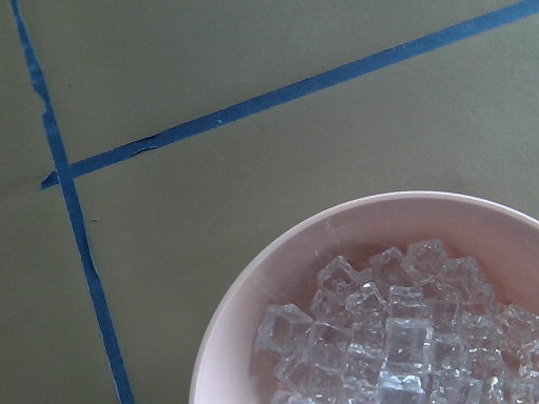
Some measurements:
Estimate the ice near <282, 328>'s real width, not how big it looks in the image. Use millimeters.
~25 millimeters
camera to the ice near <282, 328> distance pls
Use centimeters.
~27.3 centimeters
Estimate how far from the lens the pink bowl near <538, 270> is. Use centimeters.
~23.2 centimeters
